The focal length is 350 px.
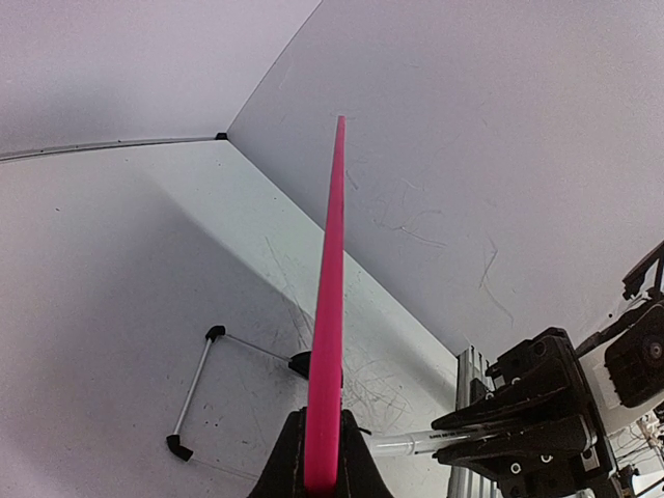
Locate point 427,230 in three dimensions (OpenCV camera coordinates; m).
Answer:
(0.210, -0.023, 0.687)

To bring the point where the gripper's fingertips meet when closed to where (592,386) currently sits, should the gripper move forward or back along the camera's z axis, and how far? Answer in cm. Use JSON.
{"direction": "forward", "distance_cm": 5.3}

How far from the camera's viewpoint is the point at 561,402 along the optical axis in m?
0.147

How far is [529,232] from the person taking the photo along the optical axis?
2.018 feet

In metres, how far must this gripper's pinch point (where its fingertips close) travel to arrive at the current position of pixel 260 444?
0.261

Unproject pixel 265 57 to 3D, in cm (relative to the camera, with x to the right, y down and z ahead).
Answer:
(-12.3, -39.2, 67.3)

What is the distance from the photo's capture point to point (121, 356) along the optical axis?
0.904 feet

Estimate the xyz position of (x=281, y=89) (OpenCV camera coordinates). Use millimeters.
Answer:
(-91, -334, 721)

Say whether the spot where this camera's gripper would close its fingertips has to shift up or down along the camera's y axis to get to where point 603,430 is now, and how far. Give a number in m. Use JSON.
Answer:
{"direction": "down", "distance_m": 0.050}

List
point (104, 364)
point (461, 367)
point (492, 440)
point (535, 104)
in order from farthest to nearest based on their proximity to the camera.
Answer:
point (461, 367) → point (535, 104) → point (104, 364) → point (492, 440)

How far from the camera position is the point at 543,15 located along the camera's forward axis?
497 mm

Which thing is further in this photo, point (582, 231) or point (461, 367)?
point (461, 367)

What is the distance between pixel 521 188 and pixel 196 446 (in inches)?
26.12

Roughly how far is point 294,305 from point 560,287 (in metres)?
0.545

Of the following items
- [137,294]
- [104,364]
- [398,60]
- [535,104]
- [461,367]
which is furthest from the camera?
[461,367]

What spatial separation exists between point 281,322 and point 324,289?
1.232 feet

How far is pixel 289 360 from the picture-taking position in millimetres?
408

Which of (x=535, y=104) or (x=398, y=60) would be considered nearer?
(x=535, y=104)

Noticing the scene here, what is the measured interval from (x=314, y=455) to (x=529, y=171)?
2.245ft

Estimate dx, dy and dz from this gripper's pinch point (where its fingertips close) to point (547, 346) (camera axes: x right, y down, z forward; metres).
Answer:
(0.130, 0.008, 0.078)

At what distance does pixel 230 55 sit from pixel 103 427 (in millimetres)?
621

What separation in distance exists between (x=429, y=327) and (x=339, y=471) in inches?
28.11

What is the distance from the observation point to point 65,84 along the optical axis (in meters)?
0.350

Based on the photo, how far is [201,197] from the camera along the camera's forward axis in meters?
0.540

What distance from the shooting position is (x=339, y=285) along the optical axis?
0.094m

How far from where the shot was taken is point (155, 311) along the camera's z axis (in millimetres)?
337

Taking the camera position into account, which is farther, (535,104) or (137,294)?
(535,104)
